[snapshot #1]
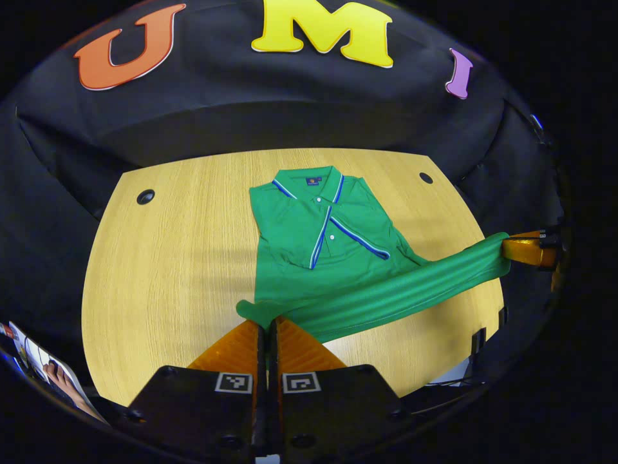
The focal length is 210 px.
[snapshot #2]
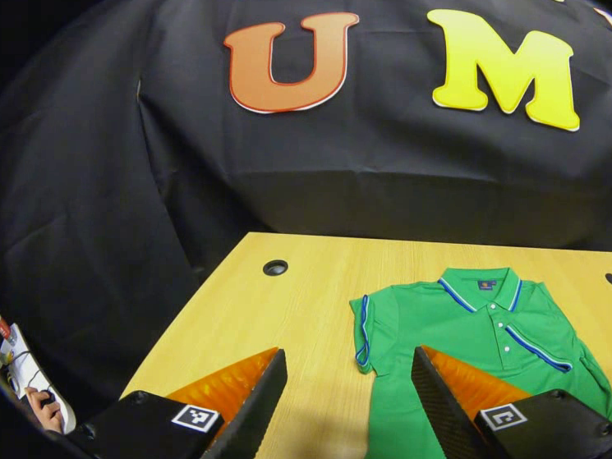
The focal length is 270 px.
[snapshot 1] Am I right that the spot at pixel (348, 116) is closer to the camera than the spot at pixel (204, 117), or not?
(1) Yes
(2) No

2

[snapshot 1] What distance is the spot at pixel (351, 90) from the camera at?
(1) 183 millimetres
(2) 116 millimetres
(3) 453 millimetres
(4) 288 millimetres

4

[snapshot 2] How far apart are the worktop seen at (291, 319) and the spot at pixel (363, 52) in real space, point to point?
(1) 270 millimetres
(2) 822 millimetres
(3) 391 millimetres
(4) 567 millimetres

4

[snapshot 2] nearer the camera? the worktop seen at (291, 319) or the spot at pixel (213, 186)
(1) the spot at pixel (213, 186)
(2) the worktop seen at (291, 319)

2

